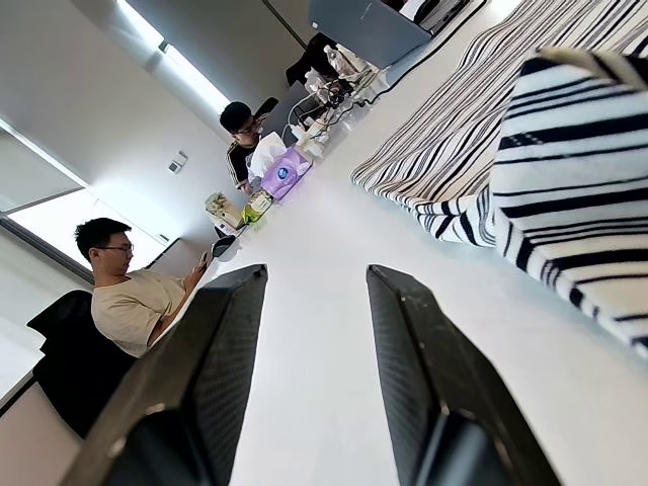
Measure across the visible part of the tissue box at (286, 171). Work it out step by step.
Real size ≈ 11.5 cm
Endpoints: (268, 191), (300, 156)
Size in pixels = √((300 - 268)² + (191 - 156)²) = 47 px
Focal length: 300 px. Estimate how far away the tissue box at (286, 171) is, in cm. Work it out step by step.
Depth = focal length · real size / size in pixels = 300 · 11.5 / 47 = 73.4 cm
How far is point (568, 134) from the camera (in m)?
0.07
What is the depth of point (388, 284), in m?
0.08
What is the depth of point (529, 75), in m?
0.07
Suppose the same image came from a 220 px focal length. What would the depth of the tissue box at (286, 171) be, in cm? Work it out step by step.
Depth = focal length · real size / size in pixels = 220 · 11.5 / 47 = 53.8 cm
